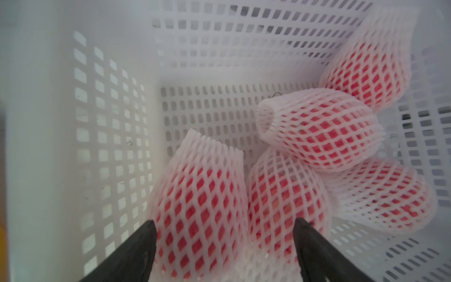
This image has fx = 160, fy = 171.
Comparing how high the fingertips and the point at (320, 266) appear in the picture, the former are higher.
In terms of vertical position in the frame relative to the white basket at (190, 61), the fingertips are further down.
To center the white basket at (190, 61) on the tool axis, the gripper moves 38 millimetres left and 80 millimetres up.
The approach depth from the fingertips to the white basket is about 129 millimetres.
